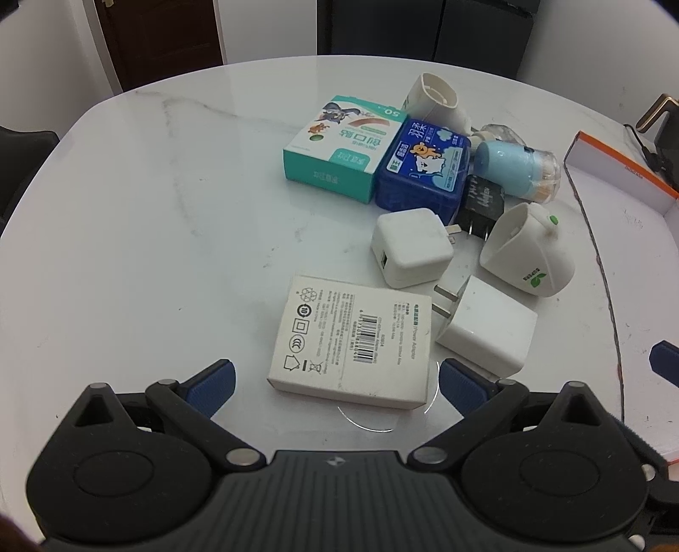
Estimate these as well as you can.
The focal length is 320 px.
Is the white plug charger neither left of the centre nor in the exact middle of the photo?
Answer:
Yes.
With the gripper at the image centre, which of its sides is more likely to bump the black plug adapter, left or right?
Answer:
Right.
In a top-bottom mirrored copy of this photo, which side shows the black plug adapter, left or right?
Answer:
Right.
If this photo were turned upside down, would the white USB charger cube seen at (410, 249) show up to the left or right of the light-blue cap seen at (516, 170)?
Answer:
Right.
